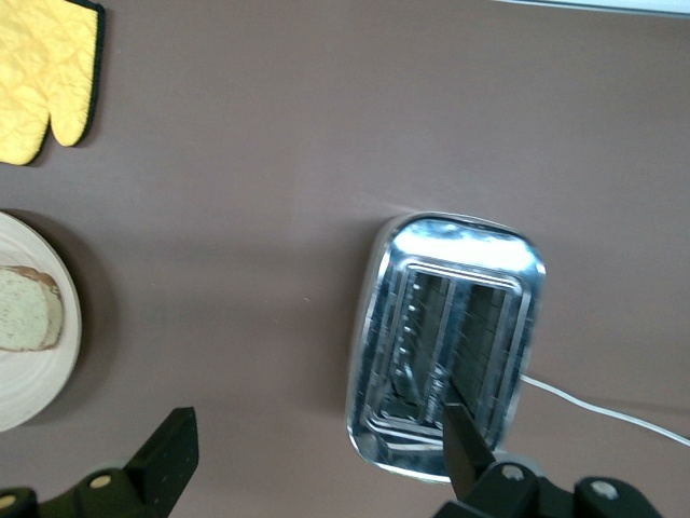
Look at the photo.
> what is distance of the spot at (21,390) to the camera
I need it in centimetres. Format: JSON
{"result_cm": 54.8}
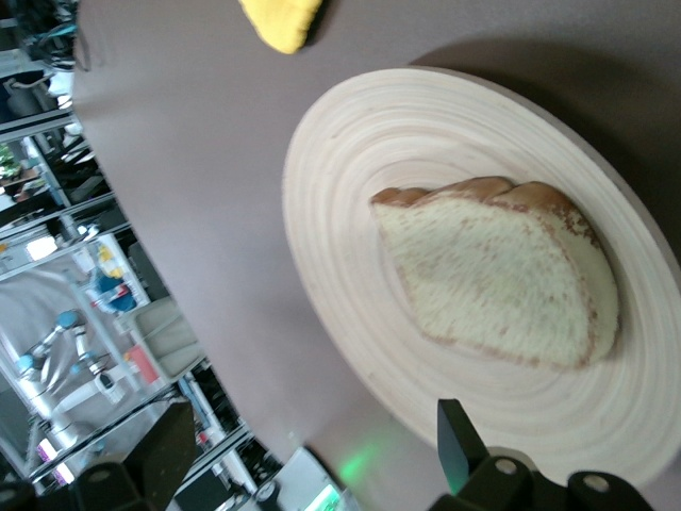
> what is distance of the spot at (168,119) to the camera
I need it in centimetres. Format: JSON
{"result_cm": 59.6}
